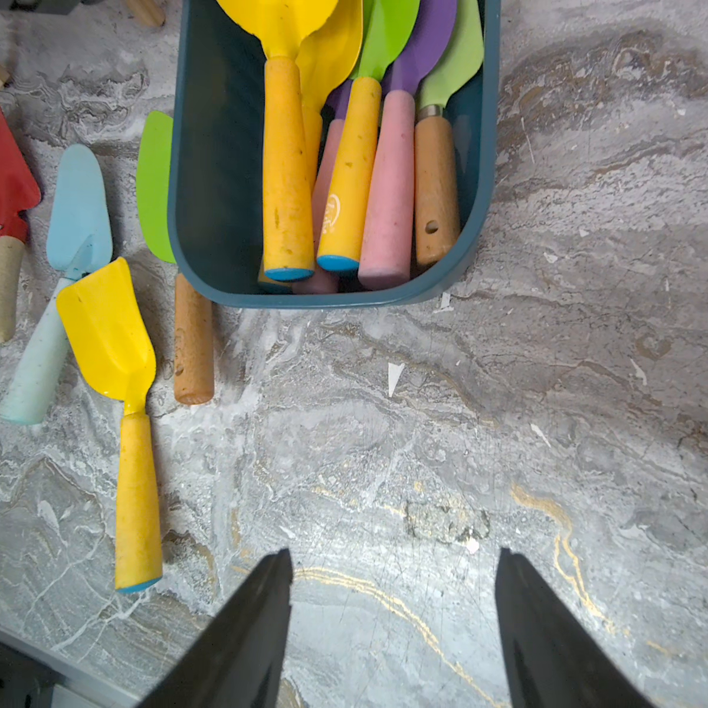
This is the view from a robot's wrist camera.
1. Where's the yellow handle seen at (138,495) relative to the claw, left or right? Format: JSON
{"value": "left"}
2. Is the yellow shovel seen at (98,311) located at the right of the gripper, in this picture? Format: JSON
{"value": false}
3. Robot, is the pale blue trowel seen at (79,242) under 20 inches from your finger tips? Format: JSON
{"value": true}
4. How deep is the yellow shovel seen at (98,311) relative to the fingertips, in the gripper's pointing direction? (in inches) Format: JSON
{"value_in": 7.7}
